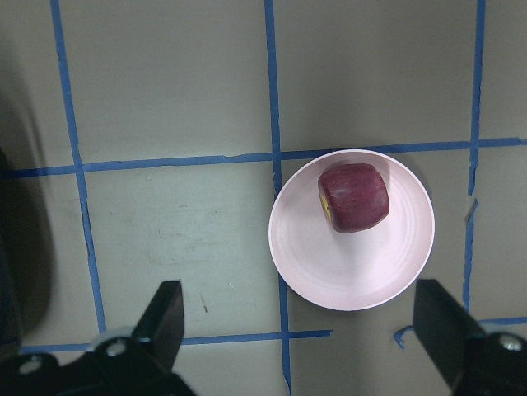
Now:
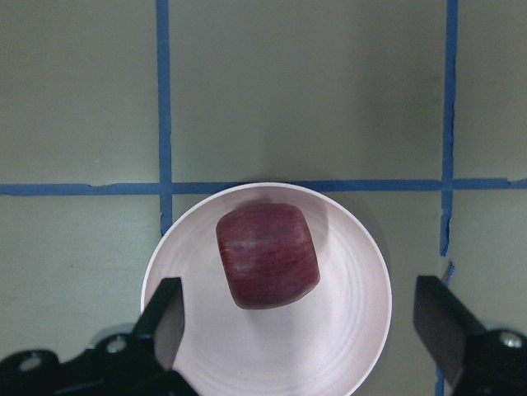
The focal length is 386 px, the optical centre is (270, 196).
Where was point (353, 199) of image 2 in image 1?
[407, 157]
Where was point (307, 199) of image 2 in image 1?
[376, 159]
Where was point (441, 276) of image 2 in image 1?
[469, 210]
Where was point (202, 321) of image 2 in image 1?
[304, 244]
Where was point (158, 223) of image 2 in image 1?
[272, 180]
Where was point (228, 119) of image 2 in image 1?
[318, 105]
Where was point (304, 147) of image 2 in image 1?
[371, 122]
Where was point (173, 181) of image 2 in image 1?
[281, 150]
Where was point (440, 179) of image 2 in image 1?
[469, 140]
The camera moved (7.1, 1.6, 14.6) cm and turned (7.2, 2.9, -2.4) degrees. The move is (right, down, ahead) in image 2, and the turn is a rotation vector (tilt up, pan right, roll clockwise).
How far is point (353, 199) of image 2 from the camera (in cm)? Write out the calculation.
Same point in image 1: (407, 157)
Lens distortion: small
Corrected for the turn = (407, 157) rotated by (-7.2, -2.9, 2.4) degrees = (385, 211)
Shift in x = 385 - 353 = 32 px
Pixels from centre = 385 - 270 = 115 px
Depth = (focal length · move right - pixels from centre · move ahead) / shift = (386 · 7.1 - 115 · 14.6) / 32 = (2740.6 - 1679) / 32 = 1061.6 / 32 = 33.2 cm
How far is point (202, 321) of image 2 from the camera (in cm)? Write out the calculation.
Same point in image 1: (304, 244)
Lens distortion: small
Corrected for the turn = (304, 244) rotated by (-7.2, -2.9, 2.4) degrees = (282, 295)
Shift in x = 282 - 202 = 80 px
Pixels from centre = 282 - 270 = 12 px
Depth = (focal length · move right - pixels from centre · move ahead) / shift = (386 · 7.1 - 12 · 14.6) / 80 = (2740.6 - 175.2) / 80 = 2565.4 / 80 = 32.1 cm
